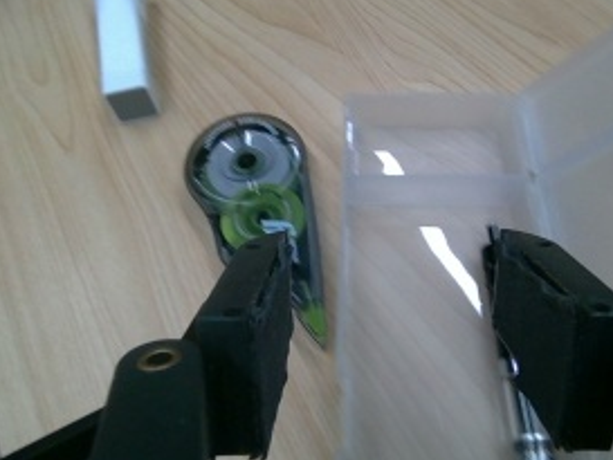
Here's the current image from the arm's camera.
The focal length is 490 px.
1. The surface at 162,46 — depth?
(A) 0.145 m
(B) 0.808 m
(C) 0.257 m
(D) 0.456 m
C
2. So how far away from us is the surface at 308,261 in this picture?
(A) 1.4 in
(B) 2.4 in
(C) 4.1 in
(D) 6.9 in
D
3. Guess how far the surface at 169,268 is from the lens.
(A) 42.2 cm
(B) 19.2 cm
B
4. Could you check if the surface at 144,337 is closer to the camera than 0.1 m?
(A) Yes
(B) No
B
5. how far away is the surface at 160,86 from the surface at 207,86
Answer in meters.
0.023 m
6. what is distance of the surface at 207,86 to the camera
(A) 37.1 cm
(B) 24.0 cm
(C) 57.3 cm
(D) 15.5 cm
B
